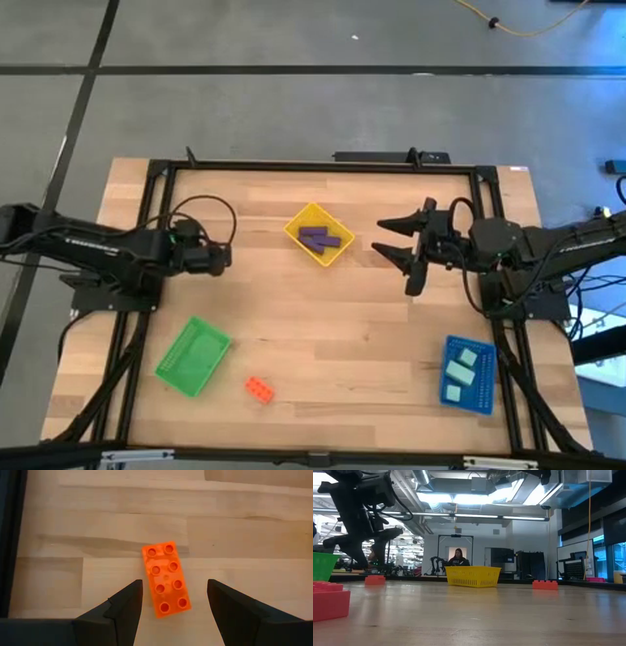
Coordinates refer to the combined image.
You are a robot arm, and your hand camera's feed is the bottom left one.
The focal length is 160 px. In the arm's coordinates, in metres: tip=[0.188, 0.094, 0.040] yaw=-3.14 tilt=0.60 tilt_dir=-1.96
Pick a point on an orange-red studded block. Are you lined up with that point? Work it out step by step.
Orange-red studded block: pixel (166, 578)
Going straight down, the gripper lands at: (160, 588)
Error right in the image ~ 0.006 m
Error up in the image ~ 0.008 m
Image right, in the arm's axes = (cos(yaw), sin(yaw)) = (cos(-3.14), sin(-3.14)) = (-1.000, -0.002)
Image up, in the arm's axes = (-sin(yaw), cos(yaw)) = (0.002, -1.000)
Move = error right * image right + error up * image up = 0.006 * (-1.000, -0.002) + 0.008 * (0.002, -1.000) = (-0.006, -0.008) m
Target = tip + move = (0.188, 0.094) + (-0.006, -0.008) = (0.182, 0.086) m
Length of the move = sqrt((-0.006)**2 + (-0.008)**2) = 0.010 m
Lined up (within 0.02 m)? 0.010 < 0.02, so yes
